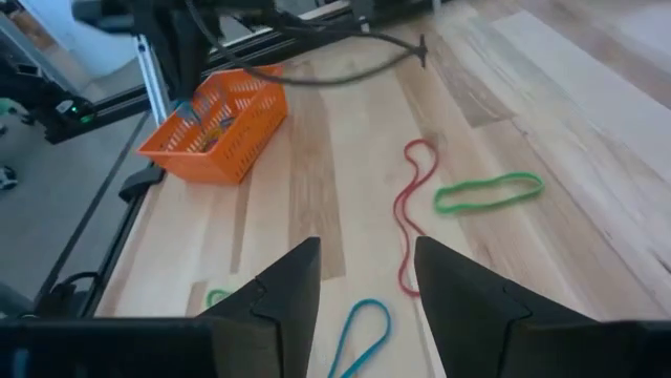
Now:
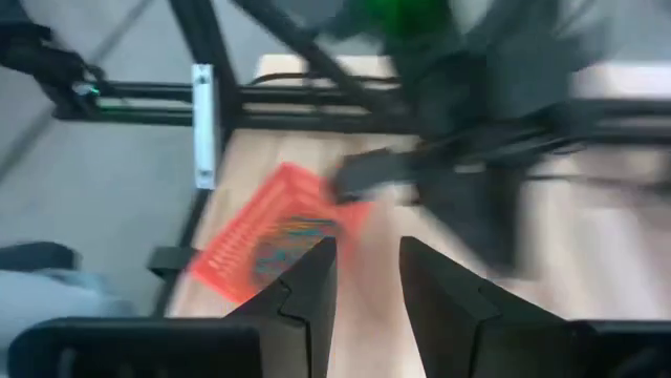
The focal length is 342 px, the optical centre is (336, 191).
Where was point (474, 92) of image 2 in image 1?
moved
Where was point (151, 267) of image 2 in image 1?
[122, 190]
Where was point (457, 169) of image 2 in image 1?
out of view
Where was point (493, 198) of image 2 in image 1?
moved
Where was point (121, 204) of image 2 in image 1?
hidden
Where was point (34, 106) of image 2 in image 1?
[70, 222]
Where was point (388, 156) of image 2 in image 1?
out of view
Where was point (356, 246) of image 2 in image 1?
[290, 116]
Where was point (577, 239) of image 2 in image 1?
[482, 40]
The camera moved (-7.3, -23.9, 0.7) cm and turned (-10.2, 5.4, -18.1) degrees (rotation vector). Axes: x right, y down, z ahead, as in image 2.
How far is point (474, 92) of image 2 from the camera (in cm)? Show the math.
Match in image 1: it moved, so can't triangulate
Depth by eye ≈ 18.2 cm
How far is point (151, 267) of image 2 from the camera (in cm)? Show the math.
Match in image 1: (122, 190)
Lens distortion: small
With the camera's turn undone = (122, 190) rotated by (10.2, -5.4, 18.1) degrees = (88, 48)
Disparity in y = 48 - 267 = -219 px
Pixels from centre = 48 - 191 = -143 px
Depth = (focal length * move down - pixels from centre * move ahead) / disparity = (342 * (-23.9) - (-143) * 0.7) / (-219) = (-8173.8 - (-100.1)) / (-219) = -8073.7 / (-219) = 36.9 cm
